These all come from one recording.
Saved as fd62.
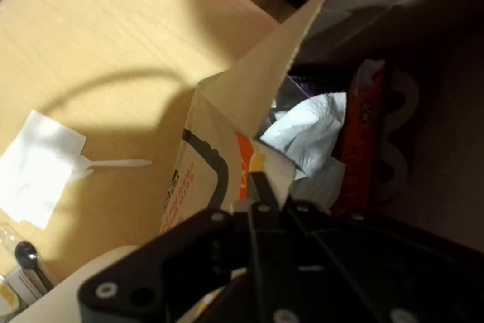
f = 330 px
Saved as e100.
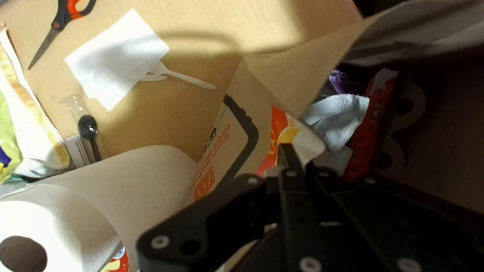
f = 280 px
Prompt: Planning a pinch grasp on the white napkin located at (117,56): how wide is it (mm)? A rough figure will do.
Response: 113

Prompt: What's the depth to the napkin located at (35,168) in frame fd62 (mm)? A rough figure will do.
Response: 538

